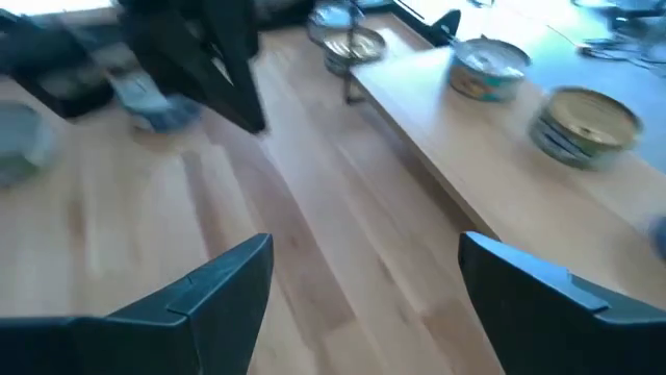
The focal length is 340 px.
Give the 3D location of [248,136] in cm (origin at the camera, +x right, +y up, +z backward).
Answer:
(-10.1, 5.7, -37.4)

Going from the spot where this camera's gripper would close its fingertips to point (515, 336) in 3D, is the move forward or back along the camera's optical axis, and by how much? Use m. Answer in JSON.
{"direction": "back", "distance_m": 0.031}

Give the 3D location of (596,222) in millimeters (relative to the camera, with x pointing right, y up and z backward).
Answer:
(210, -28, -273)

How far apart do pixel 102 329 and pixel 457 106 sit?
0.372m

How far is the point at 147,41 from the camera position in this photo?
17.4cm

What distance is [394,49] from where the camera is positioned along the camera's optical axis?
51.9cm

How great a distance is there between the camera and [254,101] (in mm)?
185

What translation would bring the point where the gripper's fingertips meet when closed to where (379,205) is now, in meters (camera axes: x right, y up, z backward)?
(0.028, 0.002, -0.216)

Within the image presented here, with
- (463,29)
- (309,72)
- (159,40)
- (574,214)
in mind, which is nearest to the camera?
(159,40)

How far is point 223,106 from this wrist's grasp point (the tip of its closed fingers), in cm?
12.4

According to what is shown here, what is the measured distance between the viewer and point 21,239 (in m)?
0.277

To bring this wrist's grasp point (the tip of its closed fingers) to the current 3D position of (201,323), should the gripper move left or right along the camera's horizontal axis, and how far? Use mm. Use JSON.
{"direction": "left", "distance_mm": 36}

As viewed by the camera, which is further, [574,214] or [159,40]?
[574,214]

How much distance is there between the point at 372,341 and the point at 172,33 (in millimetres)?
233

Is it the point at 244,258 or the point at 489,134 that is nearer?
the point at 244,258

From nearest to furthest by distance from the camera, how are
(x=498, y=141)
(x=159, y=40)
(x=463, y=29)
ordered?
(x=159, y=40) < (x=498, y=141) < (x=463, y=29)

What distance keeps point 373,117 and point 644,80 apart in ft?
8.872

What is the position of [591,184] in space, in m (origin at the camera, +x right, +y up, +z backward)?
(0.225, 0.003, -0.299)

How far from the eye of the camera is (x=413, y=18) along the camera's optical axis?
0.562 meters

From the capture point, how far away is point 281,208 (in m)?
0.315

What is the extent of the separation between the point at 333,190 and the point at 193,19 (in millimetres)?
189

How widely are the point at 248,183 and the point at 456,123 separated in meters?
0.217

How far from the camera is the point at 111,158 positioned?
1.115 feet

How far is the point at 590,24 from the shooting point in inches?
103.51

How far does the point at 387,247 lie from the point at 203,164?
0.202 metres

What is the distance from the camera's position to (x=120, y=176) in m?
0.326

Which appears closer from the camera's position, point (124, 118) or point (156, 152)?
point (156, 152)
